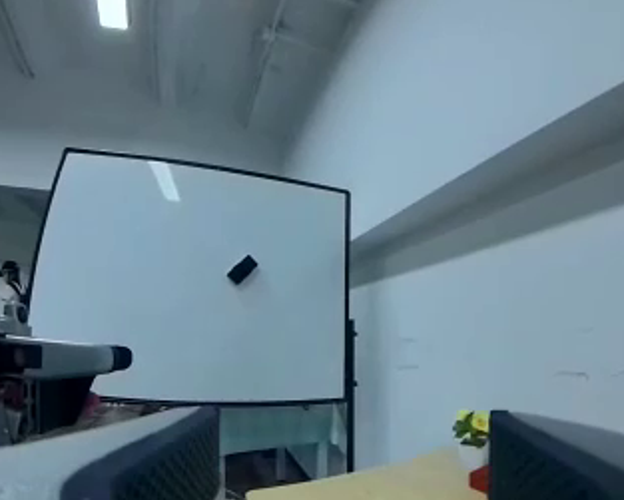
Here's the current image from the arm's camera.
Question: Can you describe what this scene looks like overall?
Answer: It is an indoor room with pale walls, a high ceiling and a large board with a dark frame. Two dark gripper pads reach in from the bottom, near a light wooden surface with yellow flowers in a white pot. Some equipment with a rounded dark end can be seen on the left.

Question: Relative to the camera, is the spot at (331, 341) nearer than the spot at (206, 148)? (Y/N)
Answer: Y.

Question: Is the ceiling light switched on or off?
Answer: Switched on

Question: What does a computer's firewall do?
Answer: Filters network traffic to block unwanted connections

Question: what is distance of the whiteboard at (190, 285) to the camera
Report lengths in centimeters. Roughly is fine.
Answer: About 103 cm.

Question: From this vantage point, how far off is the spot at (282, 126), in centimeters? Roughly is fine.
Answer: About 301 cm.

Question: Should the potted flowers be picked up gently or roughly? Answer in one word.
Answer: Gently

